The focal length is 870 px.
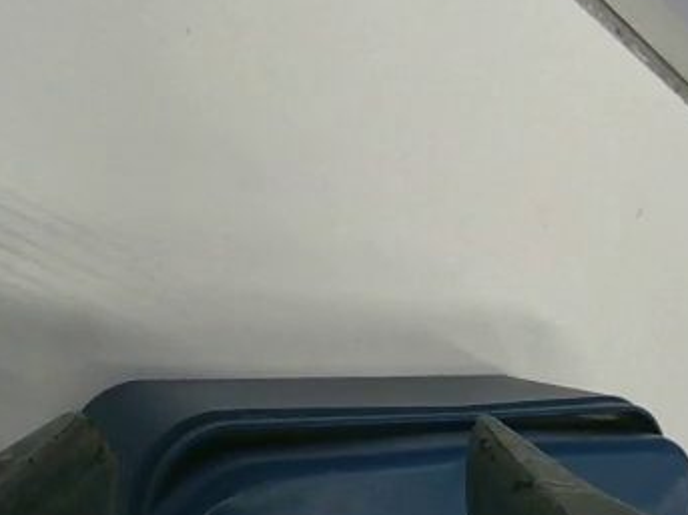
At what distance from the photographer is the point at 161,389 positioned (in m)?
0.23

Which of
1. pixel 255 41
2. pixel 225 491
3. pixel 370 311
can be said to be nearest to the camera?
pixel 225 491

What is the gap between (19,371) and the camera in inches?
8.92

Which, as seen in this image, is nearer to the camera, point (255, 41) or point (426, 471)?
point (426, 471)

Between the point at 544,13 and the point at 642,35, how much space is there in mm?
62

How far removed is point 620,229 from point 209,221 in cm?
18.4

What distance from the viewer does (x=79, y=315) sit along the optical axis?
0.24 metres

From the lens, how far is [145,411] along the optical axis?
21.5 centimetres

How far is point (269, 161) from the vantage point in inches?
10.57

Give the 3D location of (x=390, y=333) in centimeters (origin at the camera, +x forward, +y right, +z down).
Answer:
(29.5, 1.5, 2.6)

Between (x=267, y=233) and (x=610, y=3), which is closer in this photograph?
(x=267, y=233)

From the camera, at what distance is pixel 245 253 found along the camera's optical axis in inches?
10.42

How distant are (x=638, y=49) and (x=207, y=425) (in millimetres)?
258

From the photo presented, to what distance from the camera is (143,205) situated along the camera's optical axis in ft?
0.81

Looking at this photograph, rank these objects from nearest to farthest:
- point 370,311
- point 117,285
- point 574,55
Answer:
point 117,285 < point 370,311 < point 574,55

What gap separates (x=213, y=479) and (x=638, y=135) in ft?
0.82

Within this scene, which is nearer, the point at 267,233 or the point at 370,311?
the point at 267,233

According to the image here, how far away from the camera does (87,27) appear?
0.776 feet

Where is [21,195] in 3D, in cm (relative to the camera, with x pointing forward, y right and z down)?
(22.7, -8.5, -1.6)

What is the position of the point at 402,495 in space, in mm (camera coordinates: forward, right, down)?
(211, 14, 59)

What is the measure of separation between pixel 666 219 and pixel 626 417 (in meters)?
0.13

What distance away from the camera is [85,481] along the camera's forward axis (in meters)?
0.13

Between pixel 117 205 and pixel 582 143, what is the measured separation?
19.0 cm
